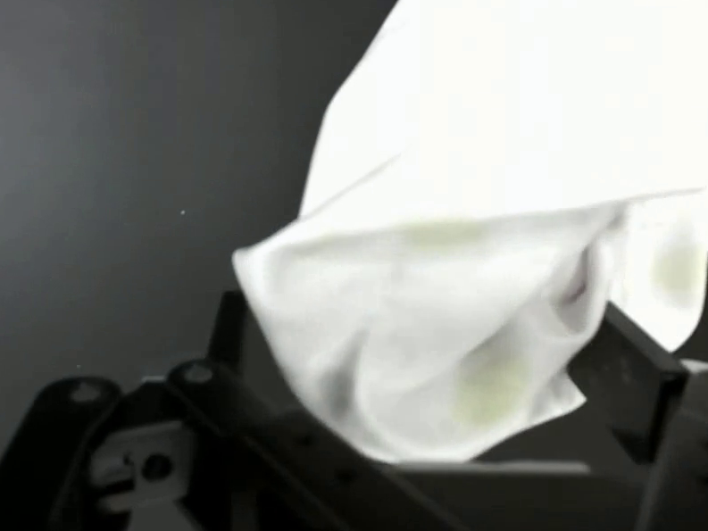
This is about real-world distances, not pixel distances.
- Could you work out the distance between the spot at (x=688, y=265) and the spot at (x=227, y=428)? Roughly is fine.
- roughly 152 millimeters
- Let me know whether the spot at (x=688, y=265) is farther from the camera than 90 millimeters.
- yes
- What depth does the camera see the spot at (x=293, y=285) at? Roughly is fine.
- I'd estimate 137 millimeters.
- How much distance separates the camera from the spot at (x=520, y=264)? Roughly is fine.
- Close to 149 millimeters.
- Distance, the spot at (x=683, y=509) to the spot at (x=651, y=429)? Roughly is fine.
- 56 millimeters
- quick q: the spot at (x=580, y=439) under 110 millimeters from the cam?
- no
